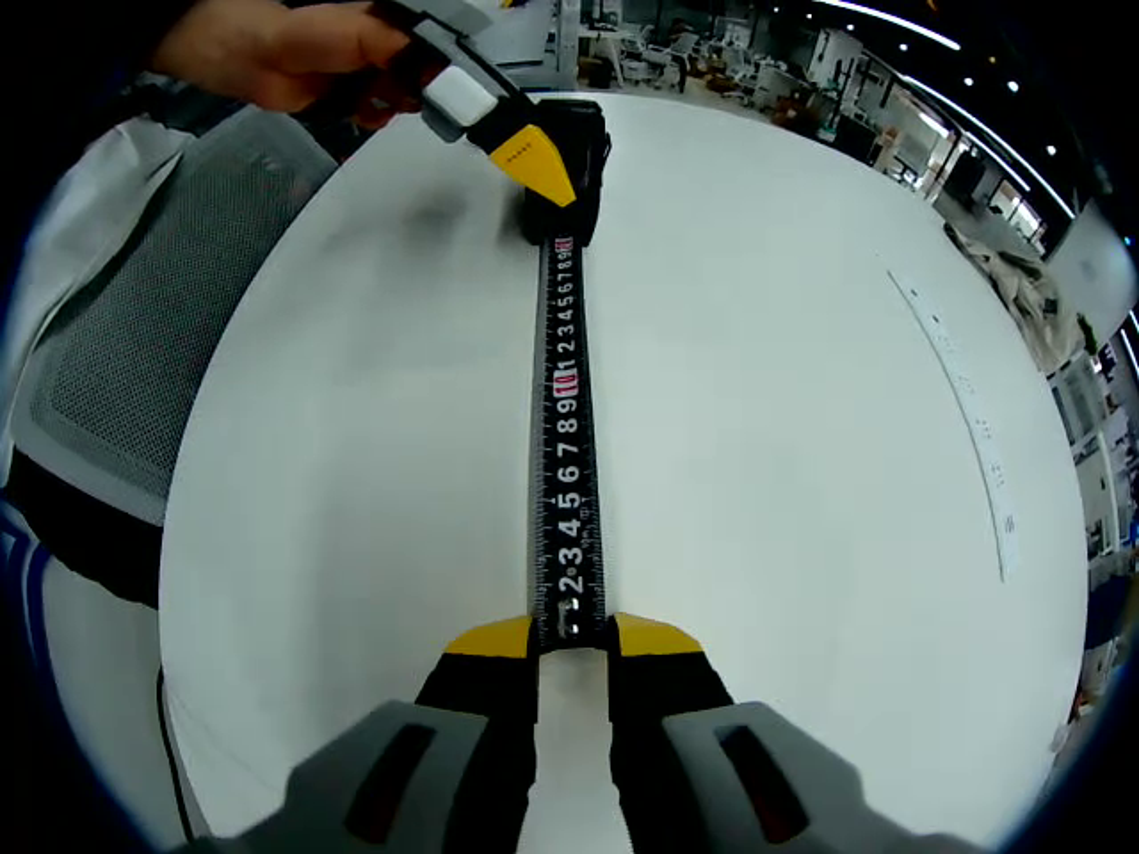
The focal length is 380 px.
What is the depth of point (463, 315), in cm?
18.6
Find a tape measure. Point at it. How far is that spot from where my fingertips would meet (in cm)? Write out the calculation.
Where the fingertips would meet: pixel (587, 612), depth ≈ 12.5 cm
Tape measure: pixel (566, 609), depth ≈ 11.3 cm
Forward = object depth - fingertip depth = 11.3 - 12.5 = -1.2 cm
Right of the fingertips ≈ -0.7 cm
Down from the fingertips ≈ -0.7 cm
Total distance = √(forward² + right² + down²) = √((-1.2)² + (-0.7)² + (-0.7)²) = 1.6 cm
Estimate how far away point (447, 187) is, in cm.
25.0
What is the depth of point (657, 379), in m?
0.17
